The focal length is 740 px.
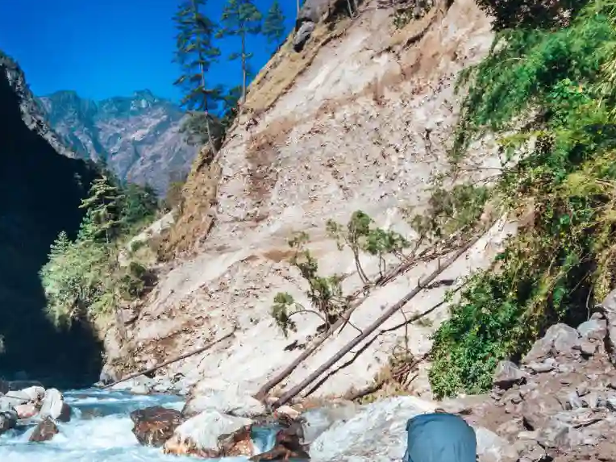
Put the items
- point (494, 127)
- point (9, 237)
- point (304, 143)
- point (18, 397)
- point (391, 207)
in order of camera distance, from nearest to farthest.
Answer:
point (494, 127) < point (18, 397) < point (391, 207) < point (304, 143) < point (9, 237)

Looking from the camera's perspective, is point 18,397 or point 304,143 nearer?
point 18,397

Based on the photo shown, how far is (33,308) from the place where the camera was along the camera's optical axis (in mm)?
39829

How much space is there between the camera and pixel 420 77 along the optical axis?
29760mm

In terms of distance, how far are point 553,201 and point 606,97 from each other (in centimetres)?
134

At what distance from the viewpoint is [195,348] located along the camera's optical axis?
27.0 meters

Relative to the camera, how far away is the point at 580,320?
9893 mm

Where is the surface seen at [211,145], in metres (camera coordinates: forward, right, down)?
(40.67, -5.44, -4.50)

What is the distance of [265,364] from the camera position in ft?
66.8

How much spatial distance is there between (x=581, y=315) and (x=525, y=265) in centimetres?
114

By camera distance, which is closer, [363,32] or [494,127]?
[494,127]

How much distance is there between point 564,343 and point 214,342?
19165 mm

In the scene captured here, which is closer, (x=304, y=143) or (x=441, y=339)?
(x=441, y=339)

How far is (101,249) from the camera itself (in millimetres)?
34823

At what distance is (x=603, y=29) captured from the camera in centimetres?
1347

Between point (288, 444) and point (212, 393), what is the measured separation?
4405 millimetres

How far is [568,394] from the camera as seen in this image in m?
7.35

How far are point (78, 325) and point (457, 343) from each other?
26.0 m

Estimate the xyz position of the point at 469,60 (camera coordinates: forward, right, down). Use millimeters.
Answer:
(27728, 4993, -5484)

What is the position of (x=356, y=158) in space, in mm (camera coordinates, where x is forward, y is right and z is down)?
(30565, 1582, -2650)

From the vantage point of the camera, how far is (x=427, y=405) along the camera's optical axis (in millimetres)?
10278

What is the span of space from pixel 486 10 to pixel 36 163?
136ft

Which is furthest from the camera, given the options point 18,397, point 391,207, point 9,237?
point 9,237
